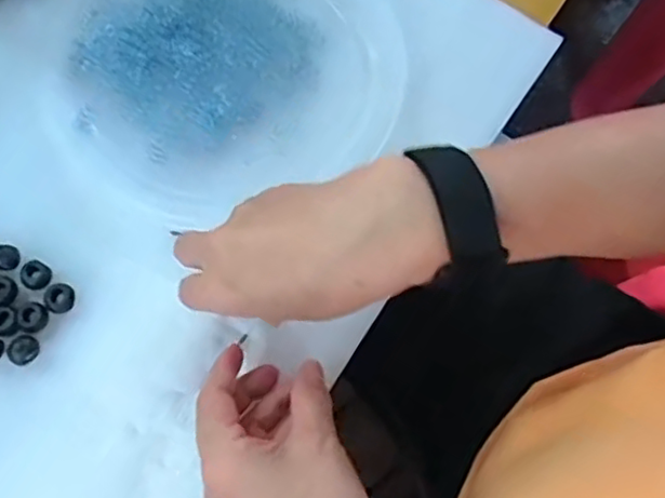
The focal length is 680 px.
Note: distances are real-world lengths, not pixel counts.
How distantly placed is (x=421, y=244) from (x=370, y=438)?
0.945 feet

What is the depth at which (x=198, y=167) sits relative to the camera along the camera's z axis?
443 mm

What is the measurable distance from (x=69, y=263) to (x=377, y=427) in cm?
27.8

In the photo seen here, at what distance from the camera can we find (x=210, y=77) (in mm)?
463

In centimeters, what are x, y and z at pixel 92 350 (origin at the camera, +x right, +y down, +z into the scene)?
(-14.4, 6.1, 40.0)

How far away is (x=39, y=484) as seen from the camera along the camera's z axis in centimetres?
37.3

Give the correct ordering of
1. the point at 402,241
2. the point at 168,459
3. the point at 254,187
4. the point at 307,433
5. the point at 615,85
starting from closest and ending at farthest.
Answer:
the point at 402,241, the point at 307,433, the point at 168,459, the point at 254,187, the point at 615,85

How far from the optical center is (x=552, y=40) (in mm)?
520

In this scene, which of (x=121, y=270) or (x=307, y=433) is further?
(x=121, y=270)

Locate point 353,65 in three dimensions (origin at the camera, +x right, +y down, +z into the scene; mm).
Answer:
(14, -129, 483)

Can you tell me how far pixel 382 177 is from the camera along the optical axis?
0.323 metres

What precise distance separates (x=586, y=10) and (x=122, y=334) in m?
0.947

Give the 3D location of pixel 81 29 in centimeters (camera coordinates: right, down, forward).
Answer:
(-17.5, -15.3, 46.5)

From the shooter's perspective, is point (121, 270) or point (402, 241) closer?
point (402, 241)

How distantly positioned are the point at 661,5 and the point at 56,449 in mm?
812

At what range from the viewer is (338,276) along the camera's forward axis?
31.4 cm

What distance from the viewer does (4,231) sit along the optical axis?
16.15 inches

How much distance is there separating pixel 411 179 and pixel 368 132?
0.152m

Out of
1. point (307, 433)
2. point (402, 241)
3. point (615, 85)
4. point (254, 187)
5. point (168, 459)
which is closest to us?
point (402, 241)

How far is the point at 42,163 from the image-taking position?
425mm

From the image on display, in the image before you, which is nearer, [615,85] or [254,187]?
[254,187]

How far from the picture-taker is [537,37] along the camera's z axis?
0.519m

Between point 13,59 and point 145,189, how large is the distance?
0.133 m
